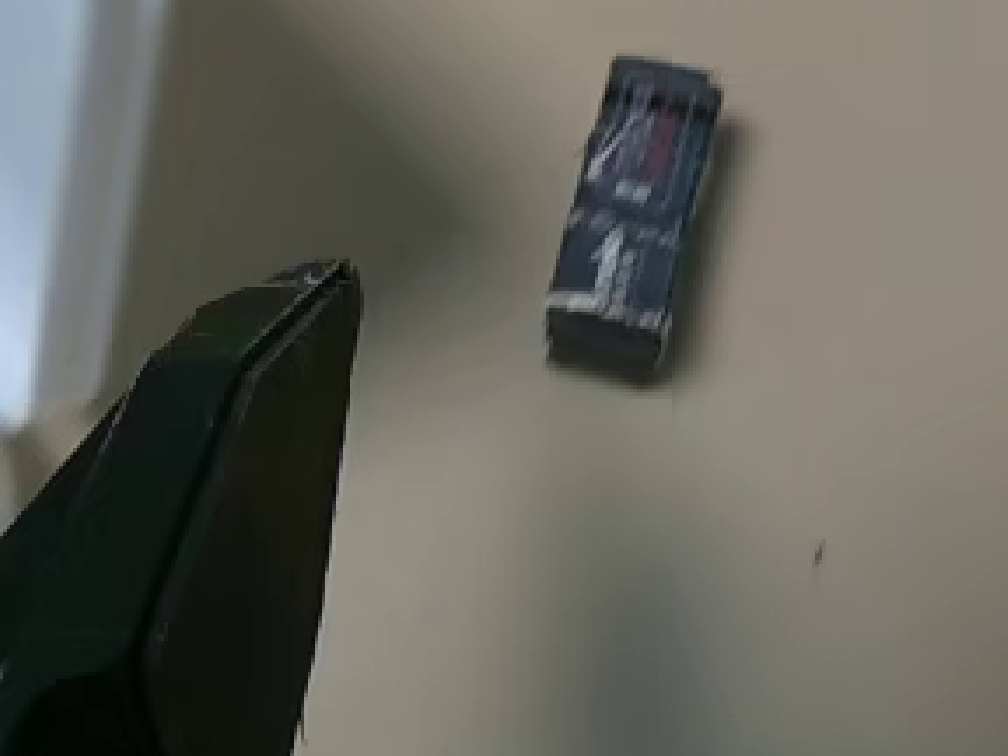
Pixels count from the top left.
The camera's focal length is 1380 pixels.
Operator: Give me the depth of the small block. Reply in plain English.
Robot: The small block sits about 7 inches away.
